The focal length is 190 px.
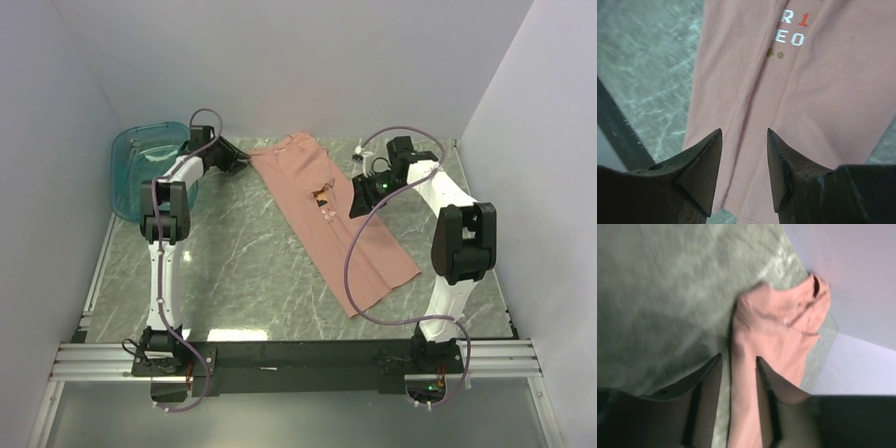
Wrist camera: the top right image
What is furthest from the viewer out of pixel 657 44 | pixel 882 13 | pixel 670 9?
pixel 657 44

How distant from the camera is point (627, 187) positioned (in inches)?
1.67

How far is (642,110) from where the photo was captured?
1.269ft

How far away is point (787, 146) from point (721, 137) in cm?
5.9

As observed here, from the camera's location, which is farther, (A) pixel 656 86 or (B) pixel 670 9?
(A) pixel 656 86

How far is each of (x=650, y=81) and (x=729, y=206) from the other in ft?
0.889

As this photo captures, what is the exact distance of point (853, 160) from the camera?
0.204m

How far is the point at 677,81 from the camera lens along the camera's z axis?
1.031 ft

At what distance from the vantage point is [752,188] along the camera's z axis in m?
0.287

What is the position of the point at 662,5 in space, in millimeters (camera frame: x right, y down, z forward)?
(-133, -168, 291)

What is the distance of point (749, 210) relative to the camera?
0.301m

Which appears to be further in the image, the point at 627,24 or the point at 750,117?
the point at 627,24

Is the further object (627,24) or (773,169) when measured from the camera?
(627,24)

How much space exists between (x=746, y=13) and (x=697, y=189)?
211mm

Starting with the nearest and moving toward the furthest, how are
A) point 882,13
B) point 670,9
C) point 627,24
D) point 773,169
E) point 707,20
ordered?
point 773,169 → point 882,13 → point 707,20 → point 670,9 → point 627,24

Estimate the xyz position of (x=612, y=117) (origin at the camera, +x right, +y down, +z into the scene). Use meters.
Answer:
(-0.324, 0.014, 0.448)

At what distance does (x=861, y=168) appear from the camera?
0.109ft

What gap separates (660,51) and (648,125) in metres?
0.160

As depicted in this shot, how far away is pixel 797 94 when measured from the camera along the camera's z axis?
0.714 feet

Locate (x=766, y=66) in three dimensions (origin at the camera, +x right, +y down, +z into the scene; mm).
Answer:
(25, -56, 229)

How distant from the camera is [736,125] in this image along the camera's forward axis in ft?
0.894

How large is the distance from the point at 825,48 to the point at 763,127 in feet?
0.404

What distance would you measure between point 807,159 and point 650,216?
6.6 centimetres
